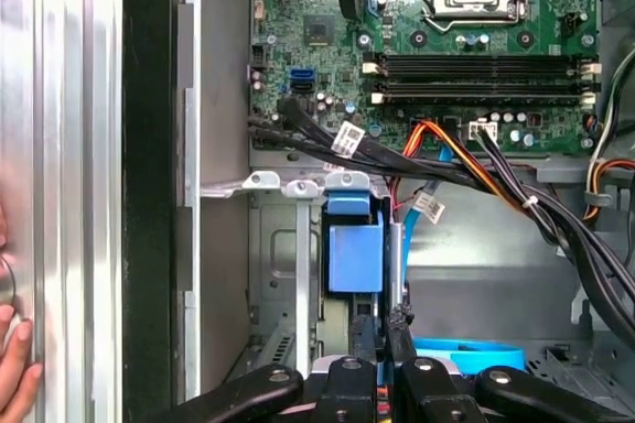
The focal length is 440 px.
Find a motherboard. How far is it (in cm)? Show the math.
Location: (408, 9)
Endpoints: (251, 24), (599, 24)
Size in pixels = 599 - 251 = 348 px
Real size: about 24.6 cm
Depth = focal length * real size / size in pixels = 440 * 24.6 / 348 = 31.1 cm
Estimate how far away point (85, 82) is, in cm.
33.8
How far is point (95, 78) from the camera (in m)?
0.338
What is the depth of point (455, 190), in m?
0.326
